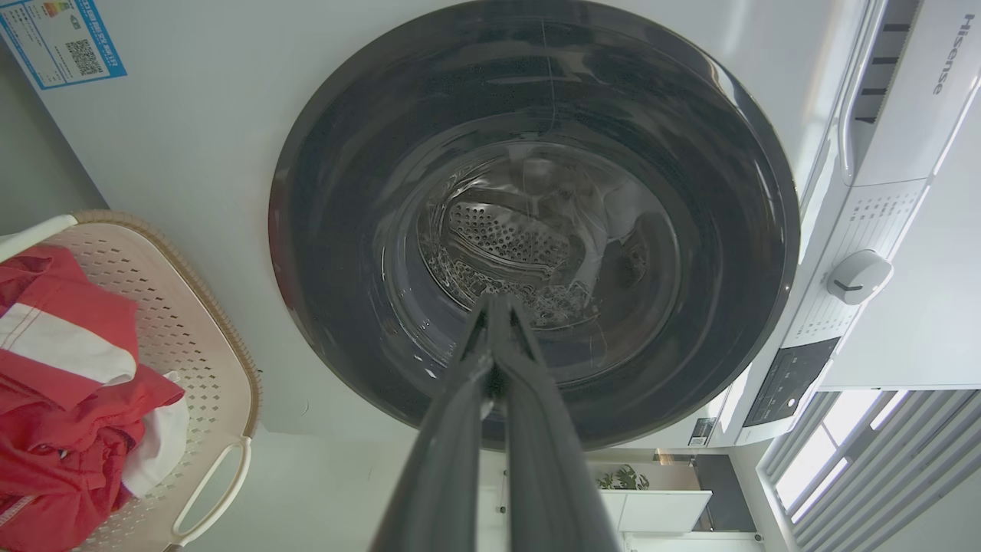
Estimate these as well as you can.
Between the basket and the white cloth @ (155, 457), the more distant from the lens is the white cloth.
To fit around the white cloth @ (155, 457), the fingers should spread 4.6 cm.
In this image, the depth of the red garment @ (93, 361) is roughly 31.0 cm.
